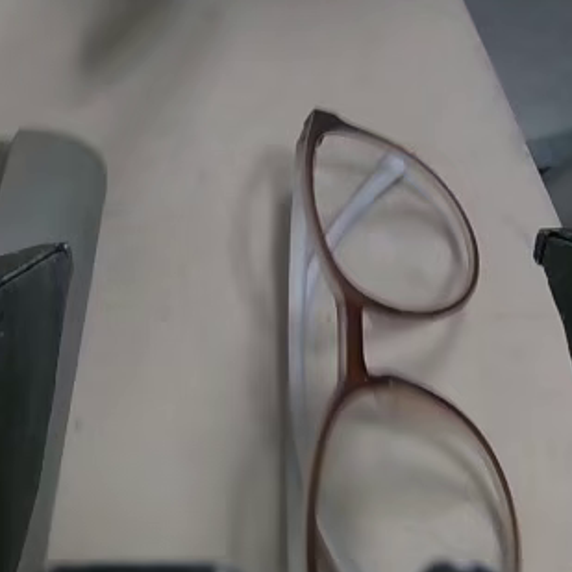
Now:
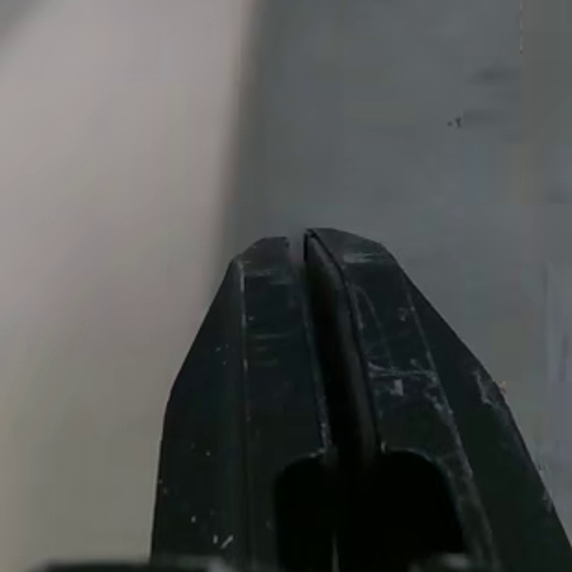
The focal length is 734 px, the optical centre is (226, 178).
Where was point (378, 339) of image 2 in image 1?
on the gripper
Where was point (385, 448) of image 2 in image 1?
on the gripper
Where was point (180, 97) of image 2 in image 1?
out of view
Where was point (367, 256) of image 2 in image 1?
on the gripper
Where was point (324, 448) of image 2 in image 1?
on the gripper
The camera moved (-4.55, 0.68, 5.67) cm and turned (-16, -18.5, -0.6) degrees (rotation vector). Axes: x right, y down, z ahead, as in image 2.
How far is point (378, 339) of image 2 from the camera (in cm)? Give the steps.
In image 1: it moves with the camera, so can't triangulate
Depth by eye ~ 7.0 cm
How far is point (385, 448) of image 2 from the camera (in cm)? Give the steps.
In image 1: it moves with the camera, so can't triangulate
Depth by eye ~ 6.0 cm
